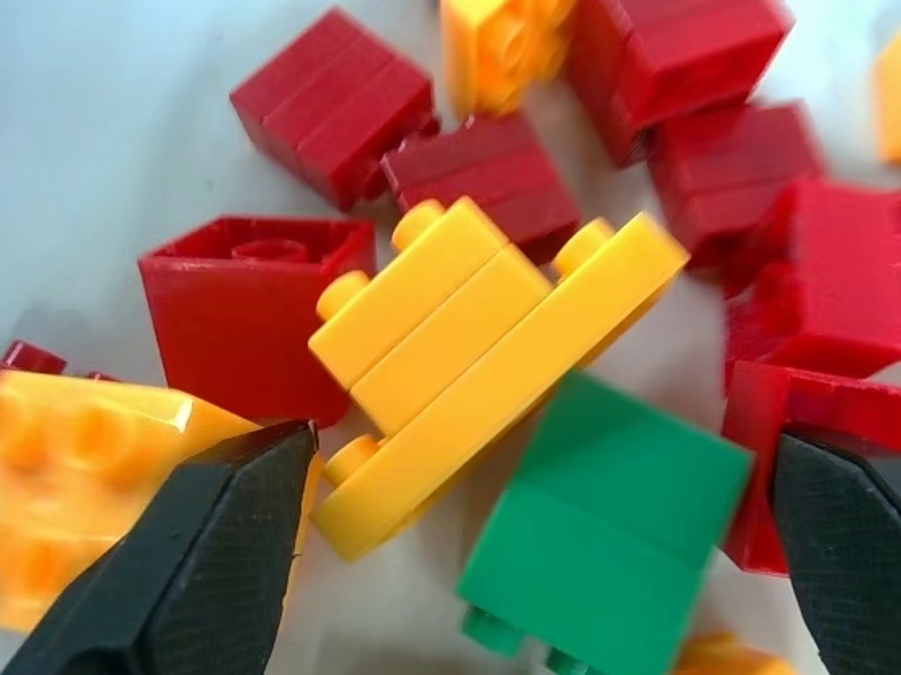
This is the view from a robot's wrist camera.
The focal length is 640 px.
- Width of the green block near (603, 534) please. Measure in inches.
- roughly 1.3 inches
